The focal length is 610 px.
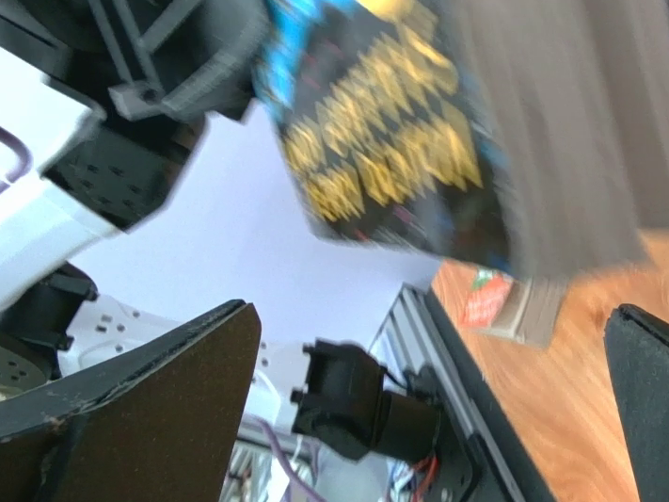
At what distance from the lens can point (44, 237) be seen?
1.345ft

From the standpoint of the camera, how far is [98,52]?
1.027ft

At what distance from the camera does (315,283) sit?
2.861 ft

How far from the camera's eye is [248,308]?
162mm

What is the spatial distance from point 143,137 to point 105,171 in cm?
3.3

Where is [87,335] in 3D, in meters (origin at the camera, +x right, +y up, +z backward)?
(-0.194, -0.067, -0.517)

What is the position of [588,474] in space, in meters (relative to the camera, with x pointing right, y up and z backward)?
(0.166, -0.146, -0.375)

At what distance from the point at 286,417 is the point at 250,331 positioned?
0.396m

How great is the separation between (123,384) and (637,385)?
0.097m

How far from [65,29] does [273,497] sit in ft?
2.772

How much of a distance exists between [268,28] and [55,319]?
1.410ft

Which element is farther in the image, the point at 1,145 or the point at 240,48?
the point at 1,145

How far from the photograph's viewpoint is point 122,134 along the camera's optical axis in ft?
1.058

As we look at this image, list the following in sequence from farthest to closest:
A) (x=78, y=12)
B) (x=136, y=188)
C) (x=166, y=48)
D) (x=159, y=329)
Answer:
1. (x=159, y=329)
2. (x=136, y=188)
3. (x=78, y=12)
4. (x=166, y=48)

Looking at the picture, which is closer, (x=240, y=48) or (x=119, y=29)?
(x=240, y=48)

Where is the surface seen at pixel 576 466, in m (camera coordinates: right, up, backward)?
(0.163, -0.146, -0.390)

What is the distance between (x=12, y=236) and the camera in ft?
1.373

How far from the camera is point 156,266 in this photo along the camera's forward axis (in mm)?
852

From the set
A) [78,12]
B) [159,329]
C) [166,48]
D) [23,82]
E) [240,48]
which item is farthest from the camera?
[23,82]

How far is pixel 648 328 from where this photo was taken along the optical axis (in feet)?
0.380

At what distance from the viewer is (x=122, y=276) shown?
856 mm

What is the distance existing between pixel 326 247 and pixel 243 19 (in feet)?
2.282

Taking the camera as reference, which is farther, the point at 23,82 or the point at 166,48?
the point at 23,82
